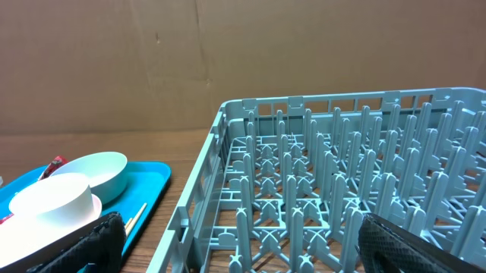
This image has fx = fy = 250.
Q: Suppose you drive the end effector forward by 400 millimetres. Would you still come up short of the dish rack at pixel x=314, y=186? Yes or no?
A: no
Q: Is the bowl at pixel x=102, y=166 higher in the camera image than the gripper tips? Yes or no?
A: yes
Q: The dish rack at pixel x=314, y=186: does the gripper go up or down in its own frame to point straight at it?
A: down
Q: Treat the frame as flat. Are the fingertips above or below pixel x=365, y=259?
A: above
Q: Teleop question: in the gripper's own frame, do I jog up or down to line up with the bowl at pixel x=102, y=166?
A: down
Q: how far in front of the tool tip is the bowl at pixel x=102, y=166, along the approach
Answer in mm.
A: 316 millimetres
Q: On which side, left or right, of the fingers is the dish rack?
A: right
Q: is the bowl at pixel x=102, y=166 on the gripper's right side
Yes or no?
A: no
